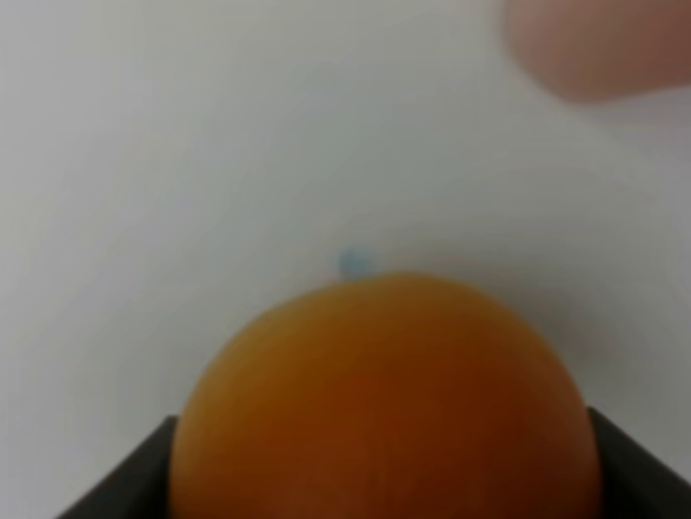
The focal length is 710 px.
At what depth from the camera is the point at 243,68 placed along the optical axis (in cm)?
12.9

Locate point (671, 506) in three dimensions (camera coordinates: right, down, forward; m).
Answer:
(0.046, 0.035, 0.100)

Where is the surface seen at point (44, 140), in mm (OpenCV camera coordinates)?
(-54, -21, 129)

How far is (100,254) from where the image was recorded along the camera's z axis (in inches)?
5.29

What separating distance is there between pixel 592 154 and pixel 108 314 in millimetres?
97

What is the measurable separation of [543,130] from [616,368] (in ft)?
0.169

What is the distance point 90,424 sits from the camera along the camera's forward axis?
14.0 centimetres

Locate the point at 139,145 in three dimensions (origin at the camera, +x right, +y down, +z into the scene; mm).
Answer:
(-37, -21, 131)

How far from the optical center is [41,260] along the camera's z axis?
134 millimetres

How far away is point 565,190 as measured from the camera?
0.138 metres

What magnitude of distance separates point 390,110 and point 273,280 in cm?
3.9

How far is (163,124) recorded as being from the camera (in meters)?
0.130

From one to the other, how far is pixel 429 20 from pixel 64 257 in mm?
80

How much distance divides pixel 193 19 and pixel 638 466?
0.104 metres

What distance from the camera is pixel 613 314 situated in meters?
0.143

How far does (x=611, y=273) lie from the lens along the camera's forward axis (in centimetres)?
14.2

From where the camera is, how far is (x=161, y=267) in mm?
135
